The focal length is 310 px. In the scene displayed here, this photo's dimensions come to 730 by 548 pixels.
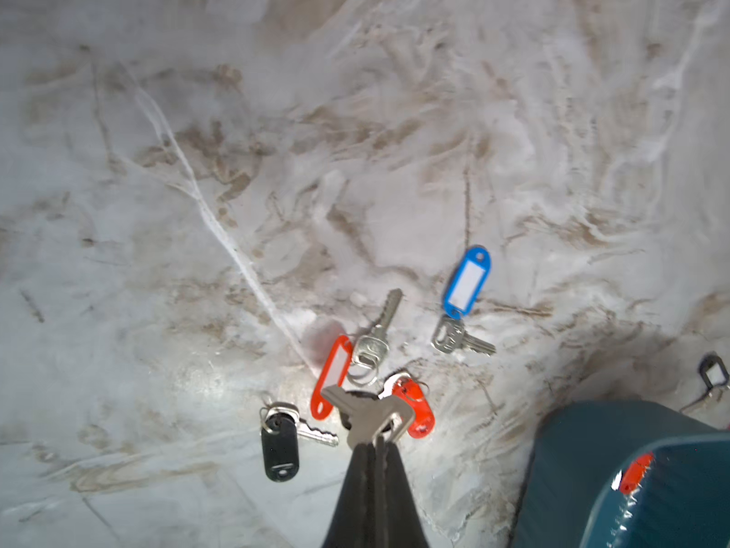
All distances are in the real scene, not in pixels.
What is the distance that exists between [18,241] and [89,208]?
0.114 ft

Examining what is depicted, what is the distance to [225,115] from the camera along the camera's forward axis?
0.538 ft

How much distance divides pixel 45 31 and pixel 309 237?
0.139 m

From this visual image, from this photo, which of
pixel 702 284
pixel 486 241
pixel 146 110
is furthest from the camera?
pixel 702 284

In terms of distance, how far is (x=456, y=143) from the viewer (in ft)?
0.625

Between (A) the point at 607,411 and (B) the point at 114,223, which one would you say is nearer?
(B) the point at 114,223

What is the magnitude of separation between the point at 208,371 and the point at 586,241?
0.273m

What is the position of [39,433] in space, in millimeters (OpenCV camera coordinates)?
(-178, 81, 173)

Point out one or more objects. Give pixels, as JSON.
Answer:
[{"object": "silver key", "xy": [374, 412]}]

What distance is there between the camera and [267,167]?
0.172 metres

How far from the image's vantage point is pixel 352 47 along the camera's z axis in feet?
0.558

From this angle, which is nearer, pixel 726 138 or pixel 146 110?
pixel 146 110

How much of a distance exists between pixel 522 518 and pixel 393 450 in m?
0.266

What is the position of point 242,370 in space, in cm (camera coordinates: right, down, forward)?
(-7.4, 5.5, 18.9)

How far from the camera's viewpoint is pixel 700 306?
26.3 centimetres

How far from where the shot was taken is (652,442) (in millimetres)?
184

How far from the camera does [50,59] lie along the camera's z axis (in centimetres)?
14.7

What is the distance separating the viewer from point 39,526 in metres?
0.182
